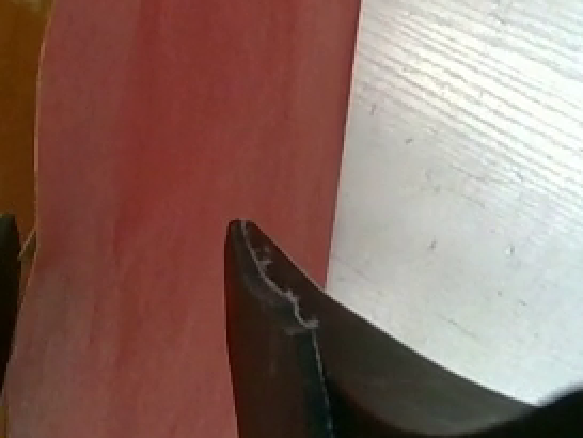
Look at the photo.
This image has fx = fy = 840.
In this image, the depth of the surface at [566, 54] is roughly 34.7 cm.
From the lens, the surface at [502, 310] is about 36.2 cm away.
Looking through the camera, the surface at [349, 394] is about 7.7 cm away.
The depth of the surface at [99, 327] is 17.4 cm.
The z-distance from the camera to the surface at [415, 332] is 37.0 cm.
